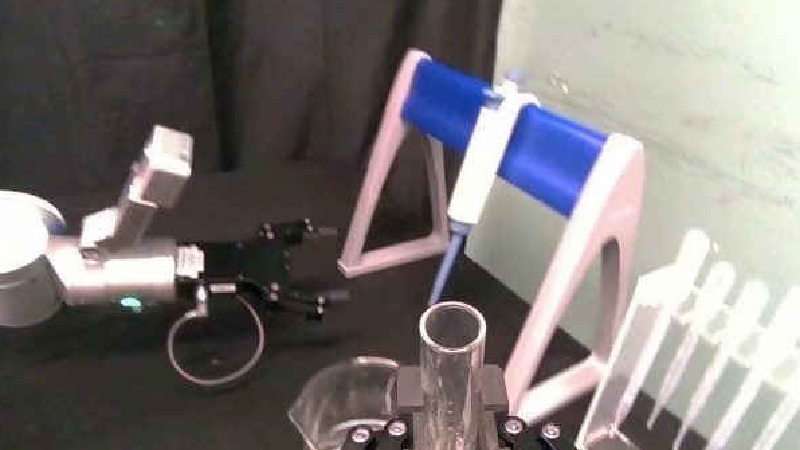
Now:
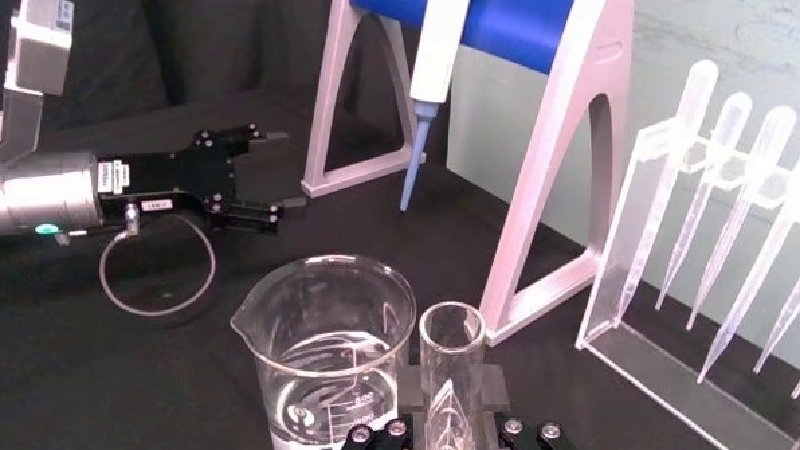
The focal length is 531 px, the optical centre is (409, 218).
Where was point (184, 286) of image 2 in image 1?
[232, 355]
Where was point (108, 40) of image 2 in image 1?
[178, 113]
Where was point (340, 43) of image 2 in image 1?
[388, 148]
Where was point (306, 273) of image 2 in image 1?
[353, 369]
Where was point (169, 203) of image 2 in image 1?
[233, 287]
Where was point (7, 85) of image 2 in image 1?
[131, 197]
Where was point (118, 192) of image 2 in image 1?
[194, 277]
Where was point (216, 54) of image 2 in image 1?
[269, 128]
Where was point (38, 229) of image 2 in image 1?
[123, 301]
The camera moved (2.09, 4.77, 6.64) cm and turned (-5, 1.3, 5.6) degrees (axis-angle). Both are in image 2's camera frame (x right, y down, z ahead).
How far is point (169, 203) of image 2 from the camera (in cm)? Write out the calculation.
Same point in image 1: (233, 287)
Lens distortion: small
Corrected for the turn = (233, 287) rotated by (5, -1.3, -5.6) degrees = (227, 258)
Shift in x = 227 − 169 = 58 px
Pixels from centre = 227 − 409 = -182 px
Depth = (focal length × move right − pixels from centre × move ahead) ÷ shift = (531 × 2.09 − (-182) × 6.64) ÷ 58 = (1109.79 − (-1208.48)) ÷ 58 = 2318.27 ÷ 58 = 40.0 cm
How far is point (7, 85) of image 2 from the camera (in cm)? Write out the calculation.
Same point in image 1: (131, 197)
Lens distortion: small
Corrected for the turn = (131, 197) rotated by (5, -1.3, -5.6) degrees = (111, 178)
Shift in x = 111 − 7 = 104 px
Pixels from centre = 111 − 409 = -298 px
Depth = (focal length × move right − pixels from centre × move ahead) ÷ shift = (531 × 2.09 − (-298) × 6.64) ÷ 104 = (1109.79 − (-1978.72)) ÷ 104 = 3088.51 ÷ 104 = 29.7 cm
